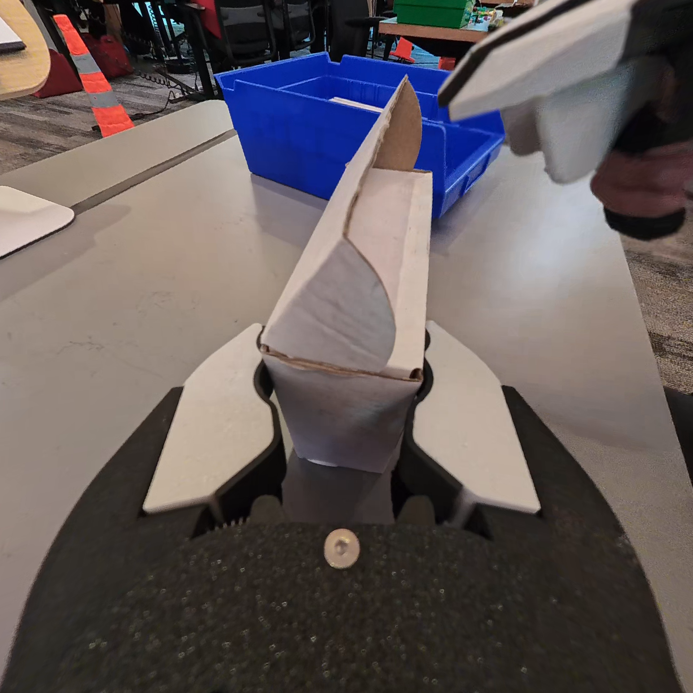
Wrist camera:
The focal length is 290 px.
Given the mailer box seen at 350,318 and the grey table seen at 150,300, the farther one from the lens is the grey table.
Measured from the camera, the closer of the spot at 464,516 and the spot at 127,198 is the spot at 464,516.
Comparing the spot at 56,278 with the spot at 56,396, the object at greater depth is the spot at 56,278.
